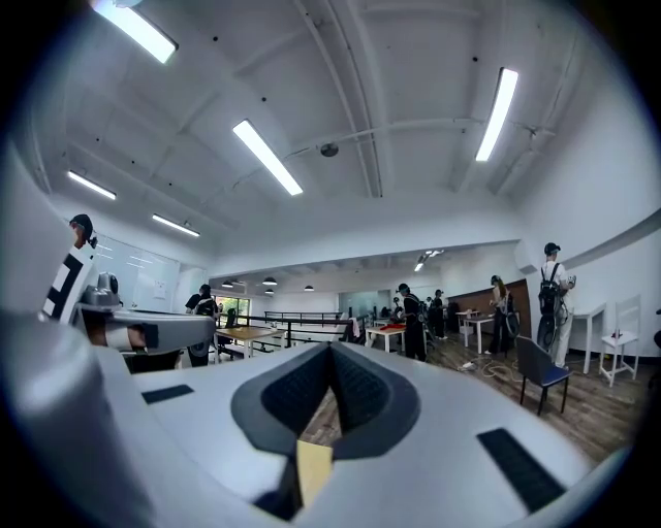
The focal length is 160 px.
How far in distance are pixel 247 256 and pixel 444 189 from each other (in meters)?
5.245

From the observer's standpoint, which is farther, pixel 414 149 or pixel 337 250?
pixel 337 250

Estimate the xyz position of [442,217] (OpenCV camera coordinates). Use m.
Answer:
(2.198, -0.962, 2.662)

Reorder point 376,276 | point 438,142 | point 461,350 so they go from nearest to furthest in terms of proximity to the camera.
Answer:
point 438,142
point 461,350
point 376,276

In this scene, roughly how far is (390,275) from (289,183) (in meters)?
4.853

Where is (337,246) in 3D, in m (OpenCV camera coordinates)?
(0.098, -0.382, 3.253)

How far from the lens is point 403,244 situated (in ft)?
9.208

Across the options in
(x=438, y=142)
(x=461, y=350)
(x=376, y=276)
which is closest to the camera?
(x=438, y=142)

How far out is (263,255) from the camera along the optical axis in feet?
12.780

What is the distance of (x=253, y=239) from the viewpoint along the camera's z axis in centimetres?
419.9

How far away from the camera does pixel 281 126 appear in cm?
187.6

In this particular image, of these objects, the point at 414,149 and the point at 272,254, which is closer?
the point at 414,149

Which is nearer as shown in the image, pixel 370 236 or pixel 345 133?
pixel 345 133

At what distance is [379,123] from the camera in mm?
1661

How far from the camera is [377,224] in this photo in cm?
309.2

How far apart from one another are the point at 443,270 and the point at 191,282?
9.362 m

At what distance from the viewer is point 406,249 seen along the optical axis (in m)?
2.762

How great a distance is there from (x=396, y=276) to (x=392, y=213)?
317.1cm

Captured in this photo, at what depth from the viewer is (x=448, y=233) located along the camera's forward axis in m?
2.544

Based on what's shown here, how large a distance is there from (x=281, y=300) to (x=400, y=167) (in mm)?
5836

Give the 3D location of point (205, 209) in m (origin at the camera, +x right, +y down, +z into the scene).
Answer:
(-3.591, -1.559, 3.525)

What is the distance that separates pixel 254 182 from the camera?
9.876 feet

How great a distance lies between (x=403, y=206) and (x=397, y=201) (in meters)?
0.184
